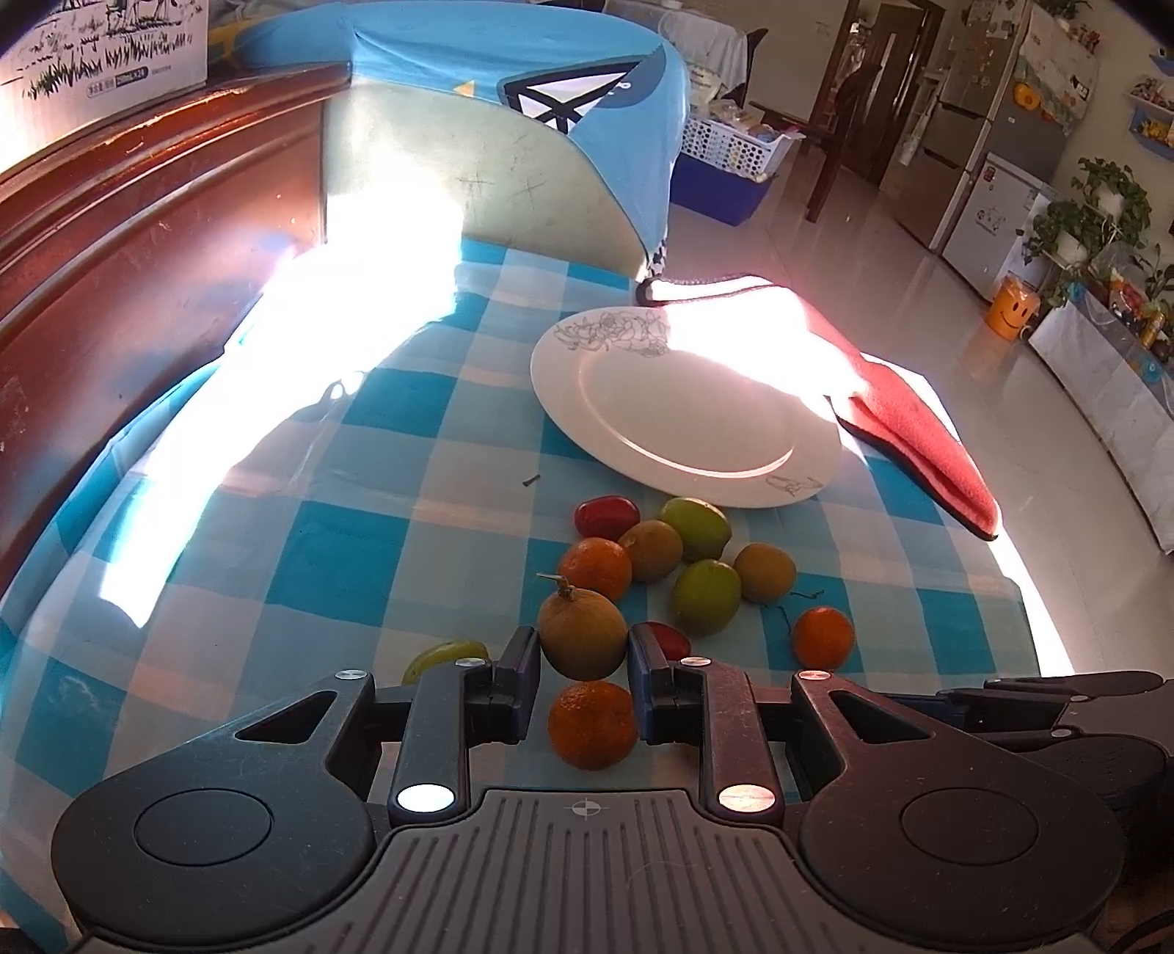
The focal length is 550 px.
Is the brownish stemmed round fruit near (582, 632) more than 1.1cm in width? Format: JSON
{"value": true}
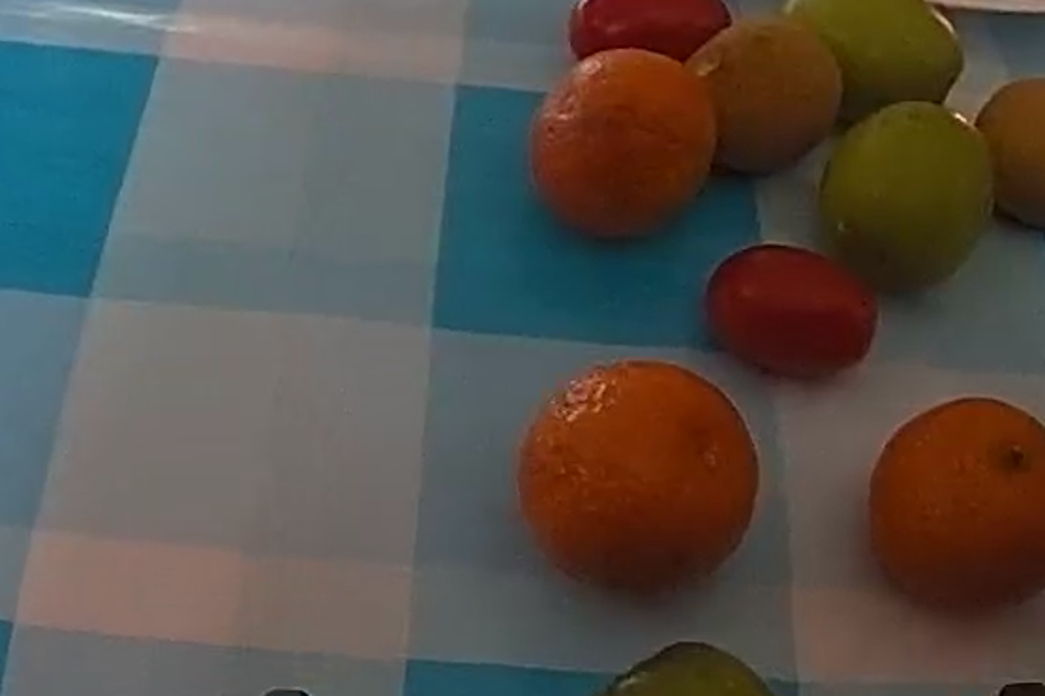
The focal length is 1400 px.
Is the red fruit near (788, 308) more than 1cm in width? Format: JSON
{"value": true}
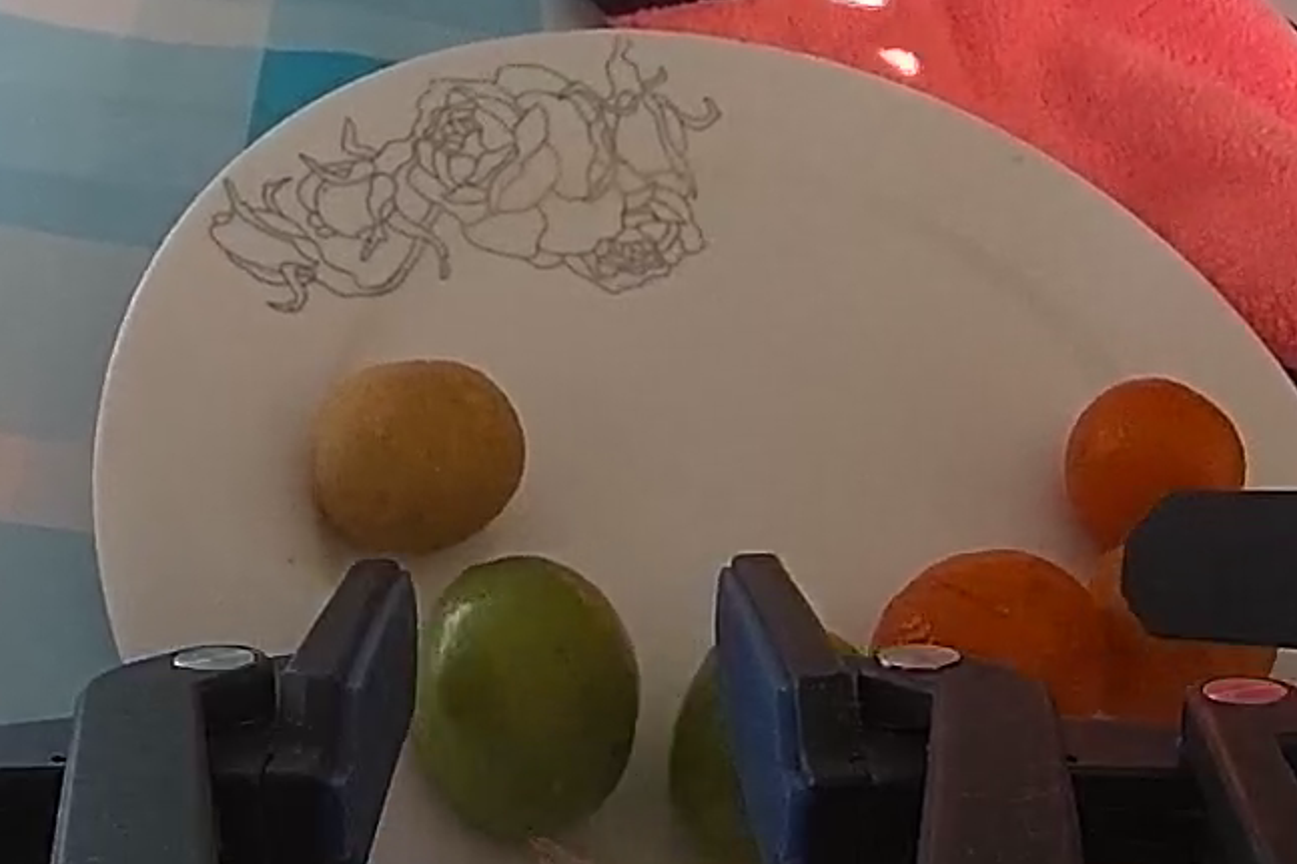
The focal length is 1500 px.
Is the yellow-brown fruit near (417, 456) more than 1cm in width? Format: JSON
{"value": true}
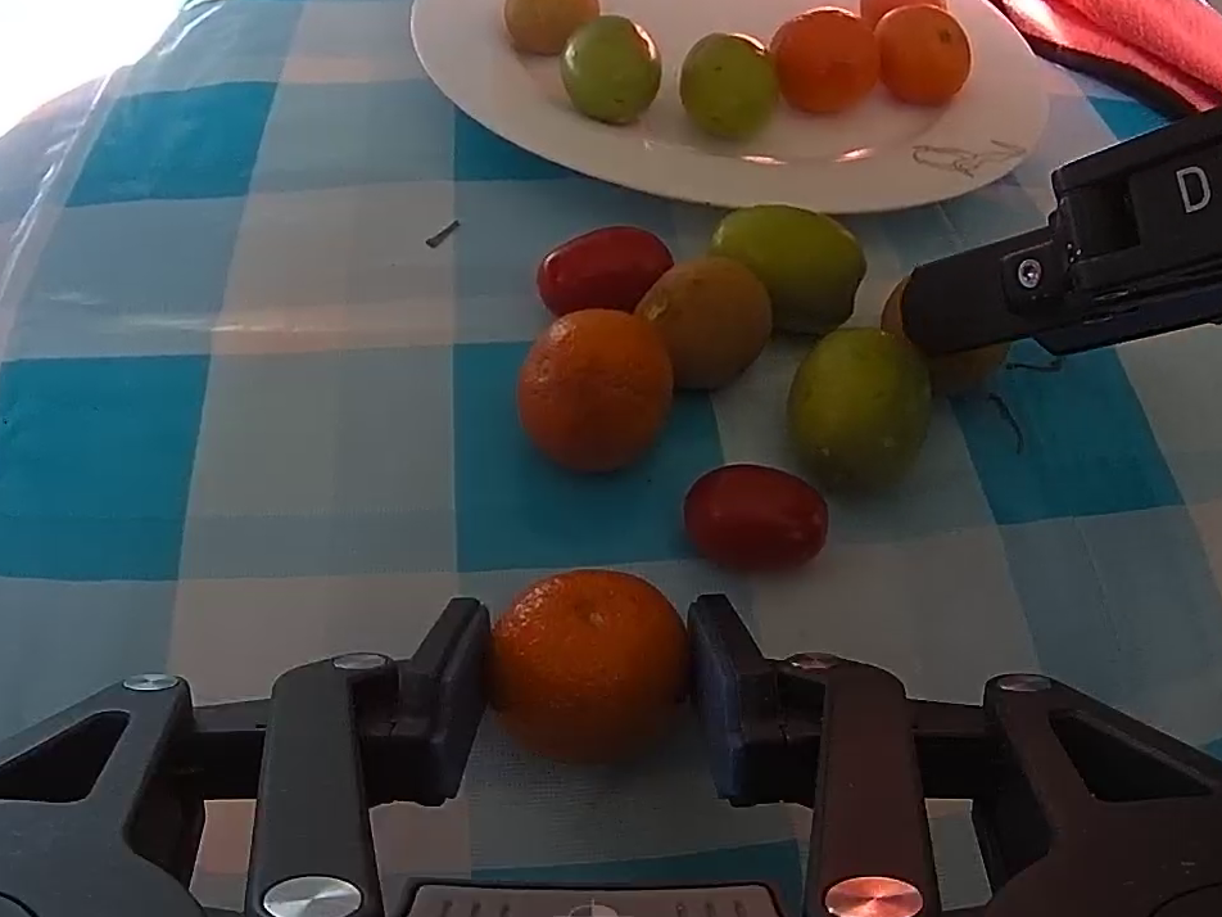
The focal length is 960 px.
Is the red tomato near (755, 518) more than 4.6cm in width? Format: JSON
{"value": false}
